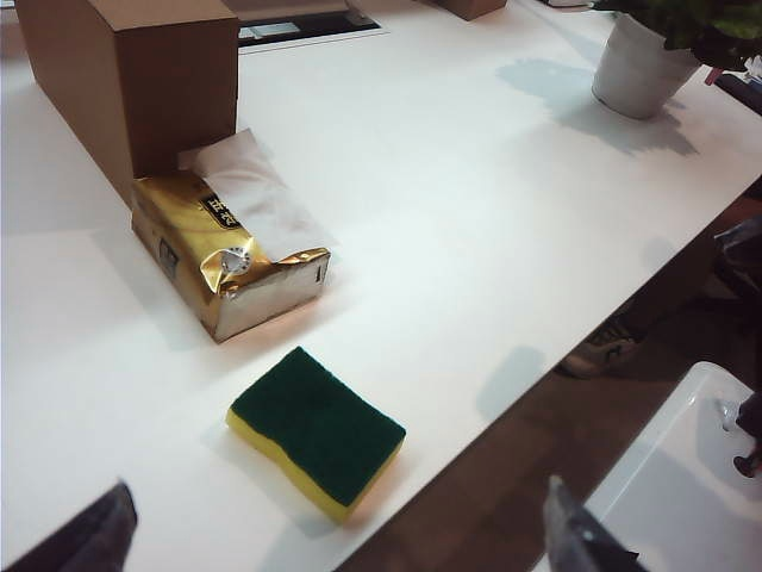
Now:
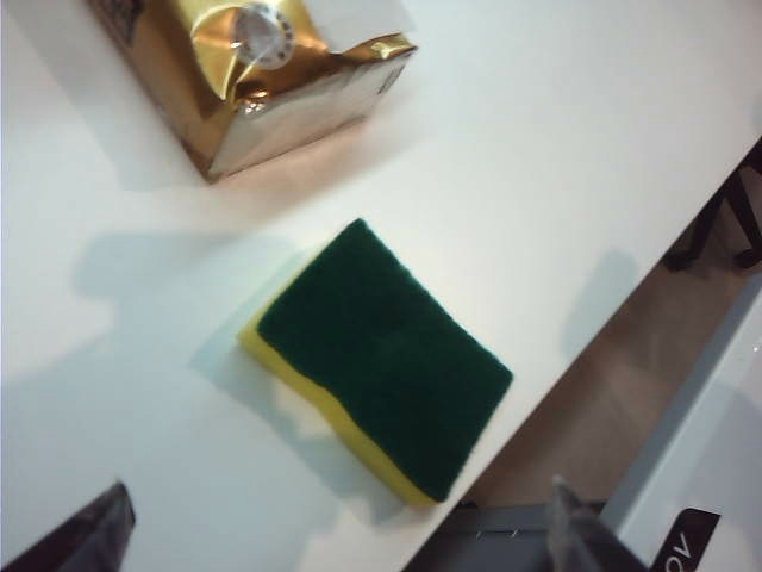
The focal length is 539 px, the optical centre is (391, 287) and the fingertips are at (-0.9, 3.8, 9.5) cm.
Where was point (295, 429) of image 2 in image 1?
[262, 476]
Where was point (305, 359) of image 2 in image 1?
[259, 422]
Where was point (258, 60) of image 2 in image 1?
[232, 271]
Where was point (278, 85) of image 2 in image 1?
[243, 282]
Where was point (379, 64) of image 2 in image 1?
[305, 264]
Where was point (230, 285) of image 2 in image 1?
[226, 396]
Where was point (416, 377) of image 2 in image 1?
[333, 433]
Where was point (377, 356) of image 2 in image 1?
[309, 422]
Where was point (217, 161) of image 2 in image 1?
[218, 328]
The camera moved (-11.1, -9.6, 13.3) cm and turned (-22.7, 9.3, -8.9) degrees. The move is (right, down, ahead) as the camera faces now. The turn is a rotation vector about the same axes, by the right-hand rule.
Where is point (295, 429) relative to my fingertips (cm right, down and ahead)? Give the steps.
In image 1: (262, 476)
Lens distortion: small
Without the rotation = (262, 476) rotated by (22.7, -9.3, 8.9) degrees = (162, 231)
Shift in y = 231 - 429 = -198 px
Pixels from centre = 231 - 287 = -56 px
Depth = (focal length * move down - pixels from centre * move ahead) / shift = (539 * (-9.6) - (-56) * 13.3) / (-198) = (-5174.4 - (-744.8)) / (-198) = -4429.6 / (-198) = 22.4 cm
Right of the camera = (x - centre x) * depth / focal length = (295 - 391) * 22.4 / 539 = -4.0 cm
Down from the camera = (y - centre y) * depth / focal length = (429 - 287) * 22.4 / 539 = 5.9 cm
From the fingertips = (right, down, depth) - fingertips = (-4.0, 5.9, 22.4) - (-0.9, 3.8, 9.5) = (-3.1, 2.1, 12.9) cm
Between the fingers? no
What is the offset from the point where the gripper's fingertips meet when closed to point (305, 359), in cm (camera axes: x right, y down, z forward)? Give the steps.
In image 1: (259, 422)
Lens distortion: small
Without the rotation = (259, 422) rotated by (22.7, -9.3, 8.9) degrees = (160, 177)
Shift in y = 177 - 359 = -182 px
Pixels from centre = 177 - 287 = -110 px
Depth = (focal length * move down - pixels from centre * move ahead) / shift = (539 * (-9.6) - (-110) * 13.3) / (-182) = (-5174.4 - (-1463)) / (-182) = -3711.4 / (-182) = 20.4 cm
Right of the camera = (x - centre x) * depth / focal length = (305 - 391) * 20.4 / 539 = -3.3 cm
Down from the camera = (y - centre y) * depth / focal length = (359 - 287) * 20.4 / 539 = 2.7 cm
From the fingertips = (right, down, depth) - fingertips = (-3.3, 2.7, 20.4) - (-0.9, 3.8, 9.5) = (-2.4, -1.1, 10.9) cm
Between the fingers? no
